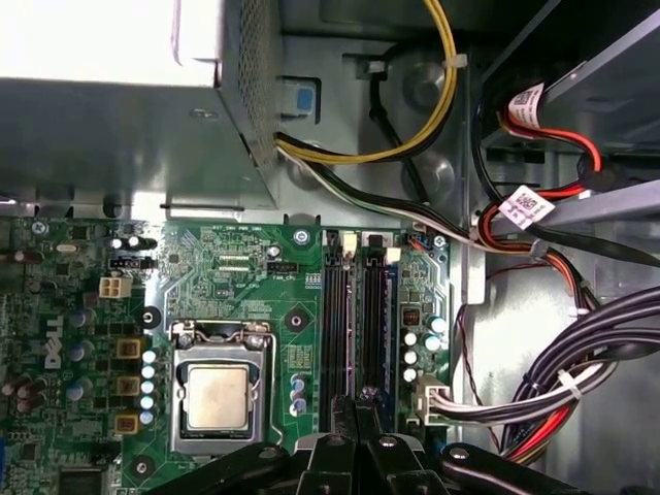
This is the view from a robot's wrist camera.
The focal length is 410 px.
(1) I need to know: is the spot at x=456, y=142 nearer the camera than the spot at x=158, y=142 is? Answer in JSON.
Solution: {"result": false}
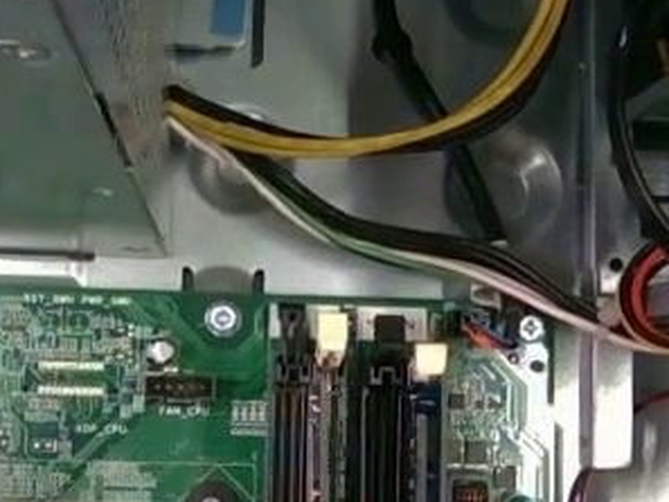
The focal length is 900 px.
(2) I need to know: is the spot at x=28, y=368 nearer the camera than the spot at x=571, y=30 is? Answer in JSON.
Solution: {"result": true}
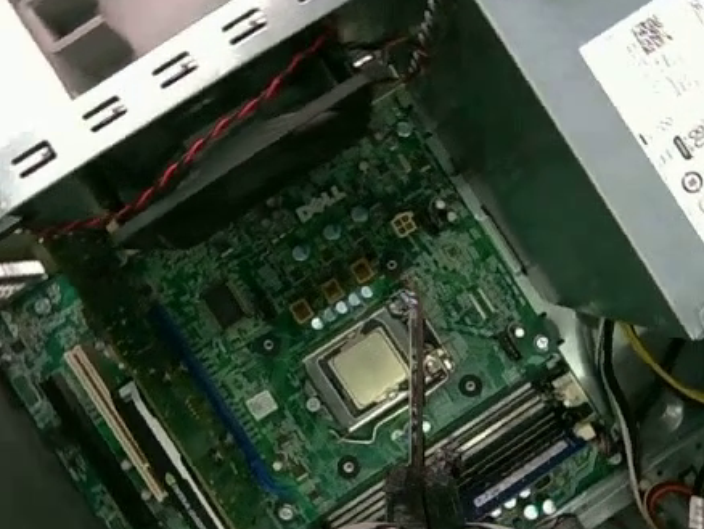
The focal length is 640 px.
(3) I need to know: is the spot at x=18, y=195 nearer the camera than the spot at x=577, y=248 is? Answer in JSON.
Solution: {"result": true}
